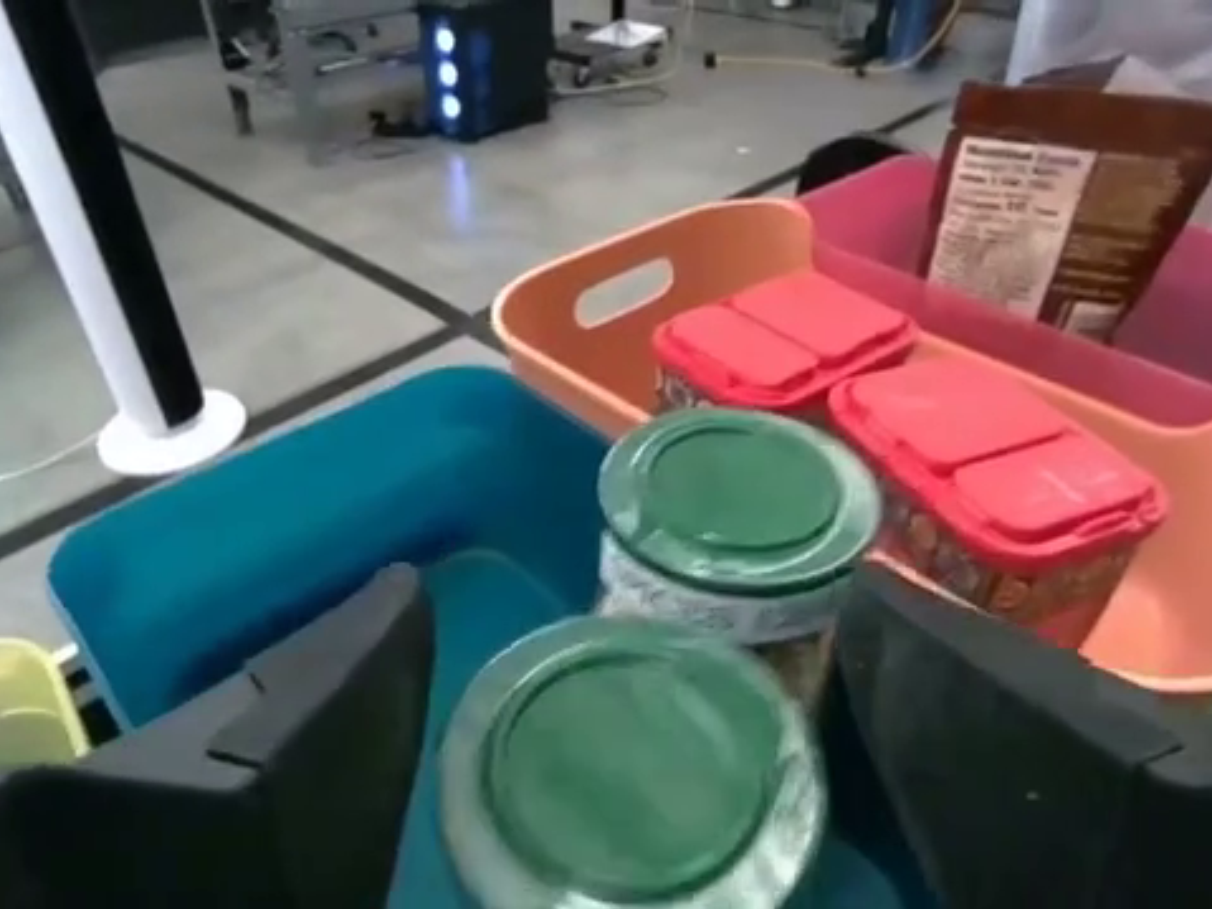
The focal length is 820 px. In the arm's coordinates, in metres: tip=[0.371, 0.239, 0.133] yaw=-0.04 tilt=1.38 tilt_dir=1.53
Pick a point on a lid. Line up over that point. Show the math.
Lid: pixel (499, 811)
Where the gripper would land: (631, 652)
Error right in the picture ≈ -0.017 m
Error up in the picture ≈ -0.023 m
Picture right, in the arm's axes = (cos(yaw), sin(yaw)) = (cos(-0.04), sin(-0.04)) = (0.999, -0.040)
Picture up, in the arm's axes = (-sin(yaw), cos(yaw)) = (0.040, 0.999)
Move = error right · picture right + error up · picture up = -0.017 · (0.999, -0.040) + (-0.023) · (0.040, 0.999) = (-0.018, -0.022) m
Target = tip + move = (0.371, 0.239) + (-0.018, -0.022) = (0.353, 0.217) m
Length of the move = √((-0.018)² + (-0.022)²) = 0.028 m
Lined up already (within 0.02 m)? 0.028 ≥ 0.02, so no
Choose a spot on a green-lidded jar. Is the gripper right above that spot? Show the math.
Green-lidded jar: pixel (626, 758)
Where the gripper would land: (631, 652)
Error right in the picture ≈ -0.001 m
Error up in the picture ≈ -0.016 m
Picture right, in the arm's axes = (cos(yaw), sin(yaw)) = (cos(-0.04), sin(-0.04)) = (0.999, -0.040)
Picture up, in the arm's axes = (-sin(yaw), cos(yaw)) = (0.040, 0.999)
Move = error right · picture right + error up · picture up = -0.001 · (0.999, -0.040) + (-0.016) · (0.040, 0.999) = (-0.002, -0.016) m
Target = tip + move = (0.371, 0.239) + (-0.002, -0.016) = (0.369, 0.223) m
Length of the move = √((-0.002)² + (-0.016)²) = 0.016 m
Lined up (within 0.02 m)? 0.016 < 0.02, so yes
